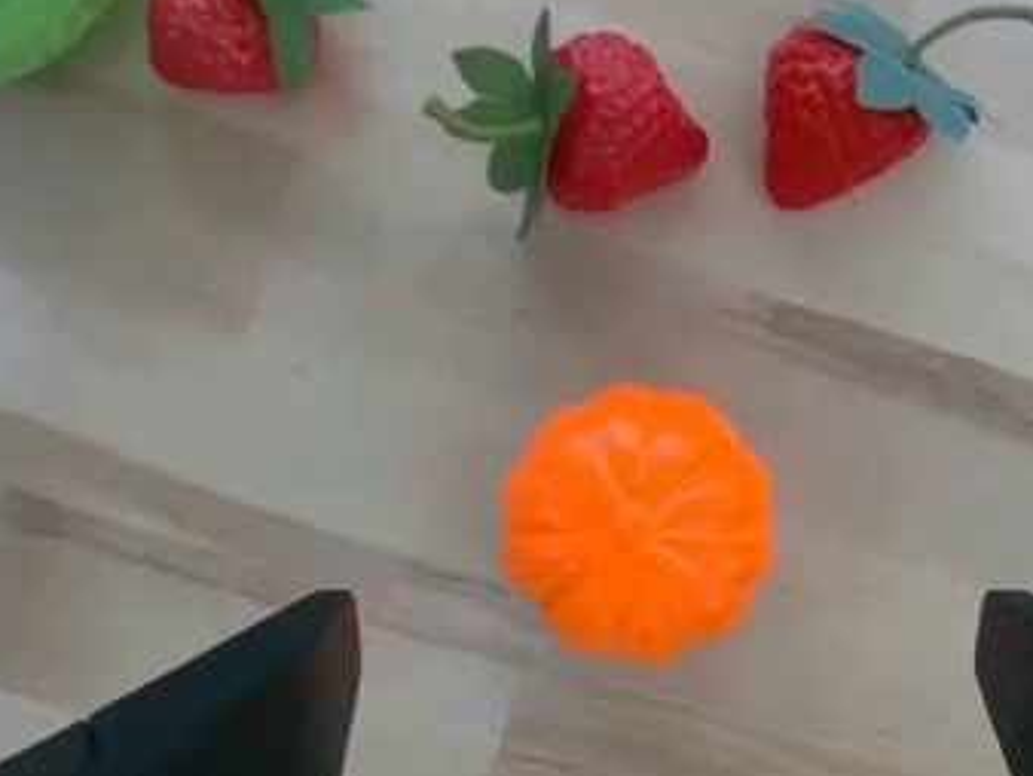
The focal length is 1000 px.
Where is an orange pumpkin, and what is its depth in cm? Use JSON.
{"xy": [640, 484], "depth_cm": 17.4}
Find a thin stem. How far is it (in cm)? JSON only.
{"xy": [979, 13], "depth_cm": 20.4}
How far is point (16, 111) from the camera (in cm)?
21.0
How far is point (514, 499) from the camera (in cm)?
18.3
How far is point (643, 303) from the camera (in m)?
0.209
